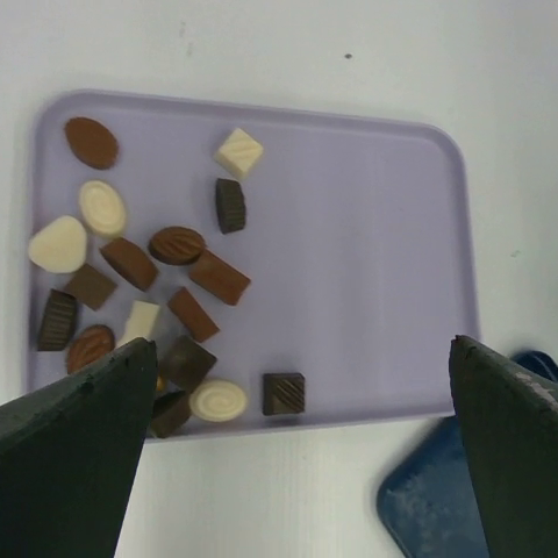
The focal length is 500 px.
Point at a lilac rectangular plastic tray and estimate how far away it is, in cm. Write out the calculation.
Location: (349, 249)
Opposite edges: (240, 106), (266, 428)
Apparent span = √((266 - 240)² + (428 - 106)²) = 323 px
Physical span ≈ 22.1 cm
Distance from the camera = focal length × physical span / apparent span = 500 × 22.1 / 323 = 34.2 cm
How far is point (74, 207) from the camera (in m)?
0.31
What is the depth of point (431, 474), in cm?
36.0
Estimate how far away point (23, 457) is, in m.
0.08
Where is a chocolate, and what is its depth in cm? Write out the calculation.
Location: (123, 255)
Opposite edges: (110, 242), (152, 283)
Apparent span = √((152 - 110)² + (283 - 242)²) = 59 px
Physical span ≈ 3.4 cm
Distance from the camera = focal length × physical span / apparent span = 500 × 3.4 / 59 = 28.8 cm
